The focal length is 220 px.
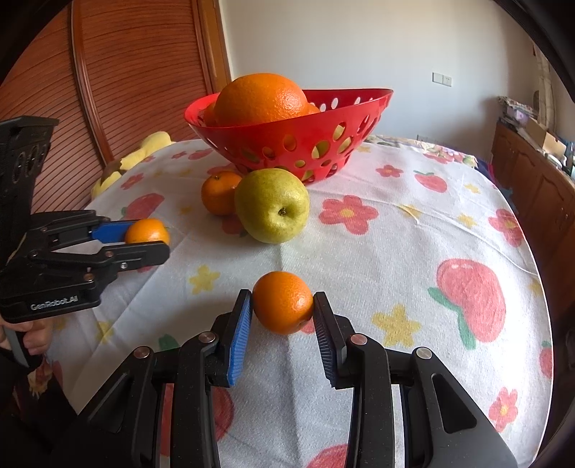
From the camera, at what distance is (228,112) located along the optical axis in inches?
6.19

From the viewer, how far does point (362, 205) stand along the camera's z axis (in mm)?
207

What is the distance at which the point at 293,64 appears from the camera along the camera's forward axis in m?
1.519

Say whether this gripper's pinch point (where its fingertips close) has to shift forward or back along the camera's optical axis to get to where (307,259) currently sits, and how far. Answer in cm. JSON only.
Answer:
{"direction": "forward", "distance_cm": 3.7}

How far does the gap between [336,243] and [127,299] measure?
0.602 feet

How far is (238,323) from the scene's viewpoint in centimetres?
8.8

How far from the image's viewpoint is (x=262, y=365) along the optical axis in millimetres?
111

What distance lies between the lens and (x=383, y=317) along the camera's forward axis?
0.123 metres

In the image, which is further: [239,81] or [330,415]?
[239,81]

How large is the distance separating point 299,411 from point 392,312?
83mm

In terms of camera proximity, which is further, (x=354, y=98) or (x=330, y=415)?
(x=354, y=98)

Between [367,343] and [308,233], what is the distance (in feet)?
0.402

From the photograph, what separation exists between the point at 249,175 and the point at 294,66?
2018mm

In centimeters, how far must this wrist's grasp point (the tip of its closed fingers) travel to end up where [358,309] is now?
4.9

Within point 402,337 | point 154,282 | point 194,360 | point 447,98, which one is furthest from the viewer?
point 447,98

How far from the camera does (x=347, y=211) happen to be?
202mm

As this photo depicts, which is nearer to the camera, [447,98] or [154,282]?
[154,282]

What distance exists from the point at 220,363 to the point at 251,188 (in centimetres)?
11.6

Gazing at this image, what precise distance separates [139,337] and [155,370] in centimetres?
9.0

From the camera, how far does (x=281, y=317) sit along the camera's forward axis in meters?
0.103

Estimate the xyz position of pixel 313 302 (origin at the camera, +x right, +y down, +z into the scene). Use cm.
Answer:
(1.7, 3.4, 11.2)

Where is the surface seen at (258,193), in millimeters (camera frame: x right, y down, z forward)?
(-16, -30, 148)

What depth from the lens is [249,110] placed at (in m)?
0.149

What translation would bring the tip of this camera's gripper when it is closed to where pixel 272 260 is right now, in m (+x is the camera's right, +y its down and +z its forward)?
(-0.008, -0.019, 0.040)

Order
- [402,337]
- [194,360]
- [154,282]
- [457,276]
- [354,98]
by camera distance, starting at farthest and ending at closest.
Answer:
[354,98] > [154,282] > [457,276] > [402,337] > [194,360]

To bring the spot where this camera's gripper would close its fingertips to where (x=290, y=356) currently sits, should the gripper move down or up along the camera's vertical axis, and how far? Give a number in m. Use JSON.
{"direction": "down", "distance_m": 0.031}

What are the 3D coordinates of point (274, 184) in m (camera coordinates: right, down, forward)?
(-0.005, -0.036, 0.146)
